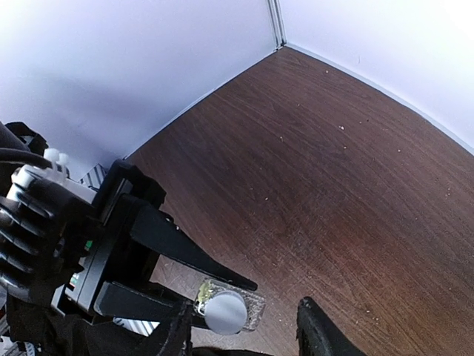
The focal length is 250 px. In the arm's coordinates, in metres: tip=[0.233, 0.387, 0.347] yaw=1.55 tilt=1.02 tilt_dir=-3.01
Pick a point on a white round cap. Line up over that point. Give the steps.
White round cap: pixel (226, 309)
Going straight down, the gripper lands at: (255, 313)
Gap right in the image ≈ -0.013 m
Gap up in the image ≈ 0.003 m
Image right, in the arm's axes = (cos(yaw), sin(yaw)) = (cos(1.55), sin(1.55)) = (0.021, 1.000)
Image up, in the arm's axes = (-sin(yaw), cos(yaw)) = (-1.000, 0.021)
Move = gap right · image right + gap up · image up = -0.013 · (0.021, 1.000) + 0.003 · (-1.000, 0.021) = (-0.003, -0.013) m
Goal = tip + move = (0.233, 0.387) + (-0.003, -0.013) = (0.230, 0.374) m
Distance to move = √((-0.003)² + (-0.013)²) = 0.013 m
Lined up before moving (within 0.02 m)? 0.013 < 0.02, so yes
